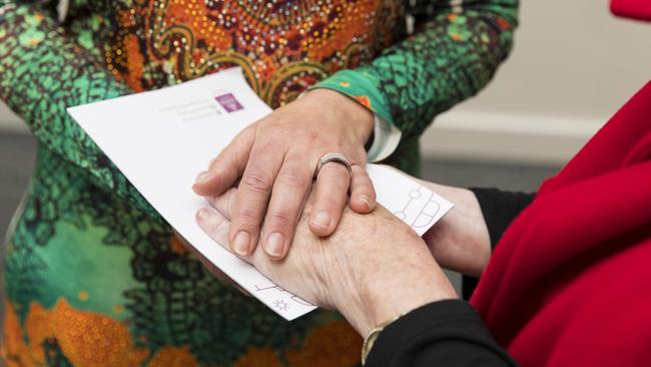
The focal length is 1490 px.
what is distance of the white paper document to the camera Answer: 95.8 centimeters
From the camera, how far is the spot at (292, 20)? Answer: 101.2 centimeters
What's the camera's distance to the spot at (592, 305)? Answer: 73.7 centimeters
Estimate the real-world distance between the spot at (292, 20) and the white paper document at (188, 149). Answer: 12.3 centimeters
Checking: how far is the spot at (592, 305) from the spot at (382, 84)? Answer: 31.1 centimeters
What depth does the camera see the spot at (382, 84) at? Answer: 100.5 centimeters
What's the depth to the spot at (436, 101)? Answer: 103.5 centimeters
